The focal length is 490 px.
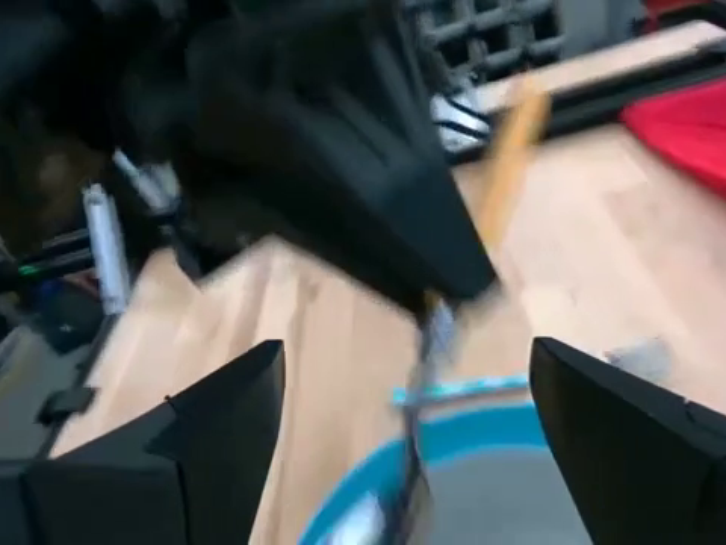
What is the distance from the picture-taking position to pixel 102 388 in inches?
18.07

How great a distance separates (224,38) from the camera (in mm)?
108

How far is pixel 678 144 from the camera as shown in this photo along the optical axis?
0.427 metres

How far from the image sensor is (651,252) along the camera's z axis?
371 mm

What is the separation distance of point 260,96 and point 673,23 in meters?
2.647

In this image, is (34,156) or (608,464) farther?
(34,156)

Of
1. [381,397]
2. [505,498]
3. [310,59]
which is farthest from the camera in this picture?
[381,397]

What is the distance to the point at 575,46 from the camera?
241.7cm

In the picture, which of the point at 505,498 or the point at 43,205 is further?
the point at 505,498

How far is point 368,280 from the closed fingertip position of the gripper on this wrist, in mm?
27

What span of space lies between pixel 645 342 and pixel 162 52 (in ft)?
1.061

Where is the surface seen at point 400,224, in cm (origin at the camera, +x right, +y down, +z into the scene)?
(0.9, -1.1, 11.5)

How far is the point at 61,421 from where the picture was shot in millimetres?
442

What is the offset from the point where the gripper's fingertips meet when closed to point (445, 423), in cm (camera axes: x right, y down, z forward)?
(4.0, 7.2, 18.4)

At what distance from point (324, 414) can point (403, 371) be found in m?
0.066

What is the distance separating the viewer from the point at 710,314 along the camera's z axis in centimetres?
31.8

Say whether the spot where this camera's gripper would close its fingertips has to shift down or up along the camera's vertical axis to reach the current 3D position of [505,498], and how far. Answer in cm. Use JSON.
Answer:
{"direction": "down", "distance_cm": 9.5}

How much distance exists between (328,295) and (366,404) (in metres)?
0.129

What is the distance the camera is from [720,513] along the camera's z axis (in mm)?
56

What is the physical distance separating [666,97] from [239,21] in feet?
1.636

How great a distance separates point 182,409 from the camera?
0.071 m

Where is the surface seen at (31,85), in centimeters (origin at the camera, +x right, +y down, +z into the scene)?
(-7.7, -4.3, 11.1)

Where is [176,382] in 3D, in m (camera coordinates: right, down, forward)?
(-0.167, 0.098, 0.433)

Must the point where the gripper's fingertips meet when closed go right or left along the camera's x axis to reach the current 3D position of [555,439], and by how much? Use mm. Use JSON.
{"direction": "right", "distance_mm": 27}

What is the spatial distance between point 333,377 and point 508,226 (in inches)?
8.20

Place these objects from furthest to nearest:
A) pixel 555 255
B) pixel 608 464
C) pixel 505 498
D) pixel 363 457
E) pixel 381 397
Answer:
pixel 555 255, pixel 381 397, pixel 363 457, pixel 505 498, pixel 608 464

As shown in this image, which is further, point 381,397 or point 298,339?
point 298,339
